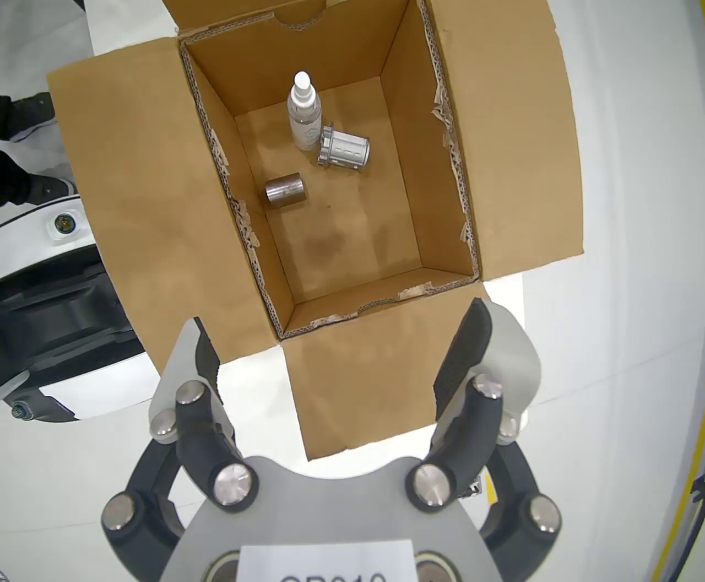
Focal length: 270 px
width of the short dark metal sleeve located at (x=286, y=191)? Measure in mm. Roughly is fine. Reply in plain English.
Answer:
It measures about 39 mm.
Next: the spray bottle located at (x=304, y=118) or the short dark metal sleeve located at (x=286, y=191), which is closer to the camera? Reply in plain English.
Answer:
The spray bottle, by the look of it.
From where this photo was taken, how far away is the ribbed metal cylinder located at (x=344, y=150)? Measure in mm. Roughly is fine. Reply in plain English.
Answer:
Depth: 349 mm.
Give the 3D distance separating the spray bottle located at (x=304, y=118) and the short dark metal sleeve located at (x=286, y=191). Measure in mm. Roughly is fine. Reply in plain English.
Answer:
That's roughly 100 mm.
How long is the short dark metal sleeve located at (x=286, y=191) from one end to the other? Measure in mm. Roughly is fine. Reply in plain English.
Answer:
Estimated 55 mm.
